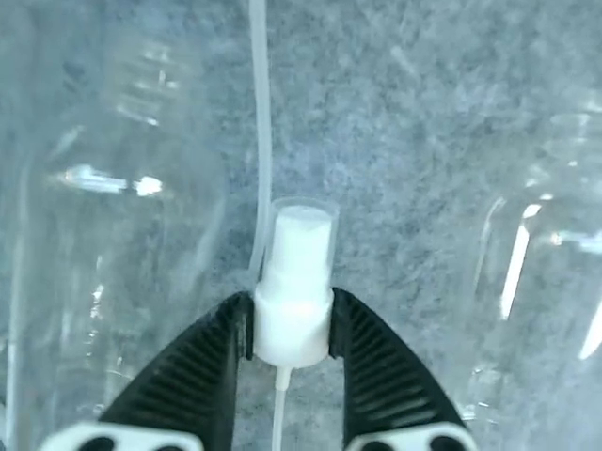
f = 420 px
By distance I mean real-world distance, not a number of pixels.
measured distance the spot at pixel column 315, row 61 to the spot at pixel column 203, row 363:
74 mm
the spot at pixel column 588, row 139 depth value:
104 mm
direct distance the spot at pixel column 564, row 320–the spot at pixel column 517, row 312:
15 mm
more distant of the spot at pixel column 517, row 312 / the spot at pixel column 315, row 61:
The spot at pixel column 517, row 312
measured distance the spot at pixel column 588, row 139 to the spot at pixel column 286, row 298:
85 mm
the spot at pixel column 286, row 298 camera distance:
111 mm
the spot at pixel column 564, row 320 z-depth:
126 mm
